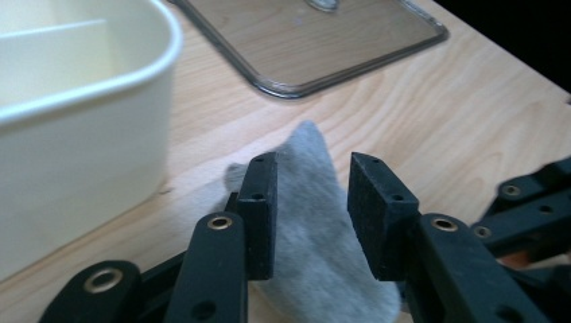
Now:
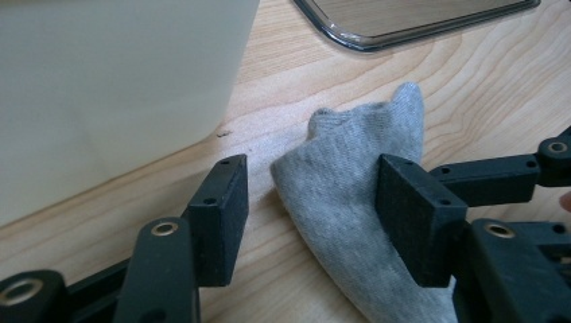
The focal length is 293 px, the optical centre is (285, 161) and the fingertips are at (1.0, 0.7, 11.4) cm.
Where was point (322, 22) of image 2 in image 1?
[254, 77]
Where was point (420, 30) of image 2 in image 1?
[344, 73]
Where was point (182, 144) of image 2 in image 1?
[126, 206]
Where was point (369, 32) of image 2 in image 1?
[298, 81]
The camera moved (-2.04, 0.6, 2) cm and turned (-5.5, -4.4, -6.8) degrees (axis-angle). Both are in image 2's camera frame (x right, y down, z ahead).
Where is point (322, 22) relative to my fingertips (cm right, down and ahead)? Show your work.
Match in image 1: (254, 77)
Lens distortion: small
Corrected for the turn = (254, 77) rotated by (5.5, 4.4, 6.8) degrees = (288, 44)
Parallax in x = 288 - 322 = -34 px
Pixels from centre = 288 - 285 = 3 px
Depth = (focal length * move right - pixels from centre * move ahead) / parallax = (293 * (-2.04) - 3 * 2) / (-34) = (-597.72 - 6) / (-34) = -603.72 / (-34) = 17.8 cm
Right of the camera = (x - centre x) * depth / focal length = (322 - 285) * 17.8 / 293 = 2.2 cm
Down from the camera = (y - centre y) * depth / focal length = (22 - 161) * 17.8 / 293 = -8.4 cm
From the fingertips = (right, down, depth) - fingertips = (2.2, -8.4, 17.8) - (1.0, 0.7, 11.4) = (1.2, -9.1, 6.4) cm
Between the fingers? no
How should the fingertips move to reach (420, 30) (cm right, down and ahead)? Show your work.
Match in image 1: (344, 73)
Lens distortion: small
Corrected for the turn = (344, 73) rotated by (5.5, 4.4, 6.8) degrees = (383, 49)
Parallax in x = 383 - 420 = -37 px
Pixels from centre = 383 - 285 = 98 px
Depth = (focal length * move right - pixels from centre * move ahead) / parallax = (293 * (-2.04) - 98 * 2) / (-37) = (-597.72 - 196) / (-37) = -793.72 / (-37) = 21.5 cm
Right of the camera ~ 10.0 cm
Down from the camera ~ -9.8 cm
From the fingertips = (right, down, depth) - fingertips = (10.0, -9.8, 21.5) - (1.0, 0.7, 11.4) = (9.0, -10.5, 10.1) cm
Between the fingers? no
